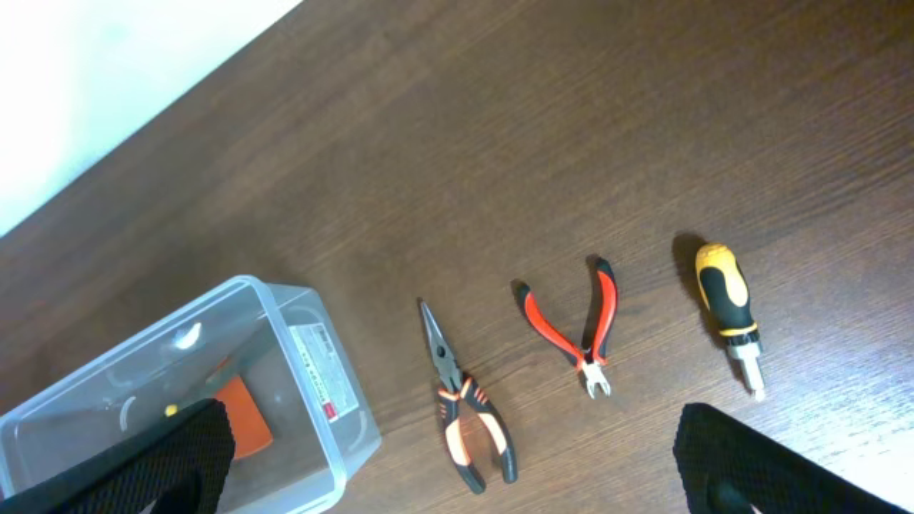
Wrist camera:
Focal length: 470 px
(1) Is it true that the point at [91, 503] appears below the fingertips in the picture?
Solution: Yes.
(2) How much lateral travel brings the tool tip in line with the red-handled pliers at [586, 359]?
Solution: Relative to the jaws, the side-to-side position of the red-handled pliers at [586, 359] is 10.6 cm to the right.
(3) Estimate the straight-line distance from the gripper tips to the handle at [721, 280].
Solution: Right now, the handle at [721, 280] is 30.5 cm from the gripper tips.
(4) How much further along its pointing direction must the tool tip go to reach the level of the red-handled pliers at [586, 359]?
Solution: Looking down the gripper's axis, the fingertips are behind the red-handled pliers at [586, 359] by 23.3 cm.
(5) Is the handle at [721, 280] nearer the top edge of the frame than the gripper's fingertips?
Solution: Yes.
